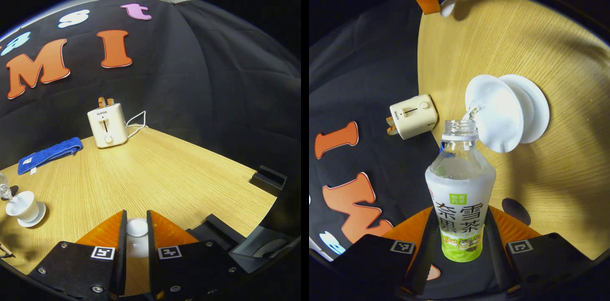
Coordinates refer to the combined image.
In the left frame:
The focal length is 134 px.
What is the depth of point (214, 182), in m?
0.22
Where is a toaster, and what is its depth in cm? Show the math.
Location: (107, 124)
Edge pixels: (90, 126), (124, 117)
Apparent size = sqrt((124 - 90)^2 + (126 - 117)^2) = 35 px
True size: about 13.9 cm
Depth = focal length * true size / apparent size = 134 * 13.9 / 35 = 53.2 cm
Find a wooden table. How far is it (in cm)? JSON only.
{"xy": [159, 174], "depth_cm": 28.8}
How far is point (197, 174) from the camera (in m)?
0.26
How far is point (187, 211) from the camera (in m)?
0.18
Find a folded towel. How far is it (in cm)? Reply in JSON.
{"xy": [50, 155], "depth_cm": 53.1}
